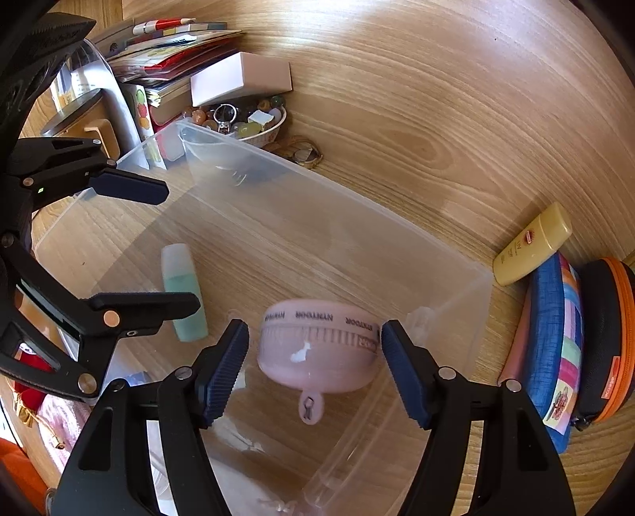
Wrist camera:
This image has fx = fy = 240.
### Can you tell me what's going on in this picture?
Black gripper fingers reach over a clear plastic bin holding a pink round object and a small bottle, with pouches, a yellow bottle and stationery around it on a wooden surface.

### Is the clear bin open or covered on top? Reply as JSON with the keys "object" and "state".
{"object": "clear bin", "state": "open"}

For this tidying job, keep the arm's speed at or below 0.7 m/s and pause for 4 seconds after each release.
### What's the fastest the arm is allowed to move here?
0.7 m/s

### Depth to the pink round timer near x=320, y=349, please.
9.1 cm

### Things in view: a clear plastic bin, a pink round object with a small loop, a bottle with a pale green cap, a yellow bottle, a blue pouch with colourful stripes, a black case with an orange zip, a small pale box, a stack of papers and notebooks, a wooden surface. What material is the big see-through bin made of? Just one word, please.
Plastic

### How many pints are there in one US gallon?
There are 8 US pints in one US gallon.

